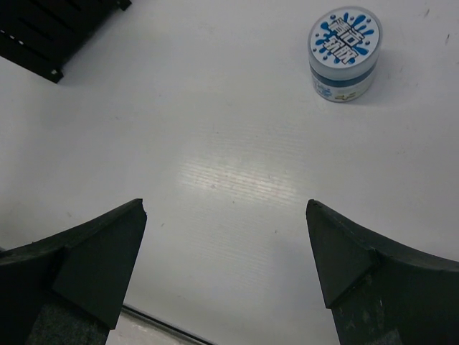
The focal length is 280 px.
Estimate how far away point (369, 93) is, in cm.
30.0
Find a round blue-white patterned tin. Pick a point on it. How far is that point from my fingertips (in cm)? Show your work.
Where the fingertips would meet: at (224, 206), depth ≈ 14.9 cm
Round blue-white patterned tin: at (346, 37), depth ≈ 24.8 cm
Forward = object depth − fingertip depth = 24.8 − 14.9 = 9.9 cm
Right of the fingertips ≈ 10.4 cm
Down from the fingertips ≈ -13.7 cm
Straight-line distance = √(forward² + right² + down²) = √(9.9² + 10.4² + (-13.7)²) = 19.8 cm
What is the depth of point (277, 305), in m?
0.29
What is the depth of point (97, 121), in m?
0.43
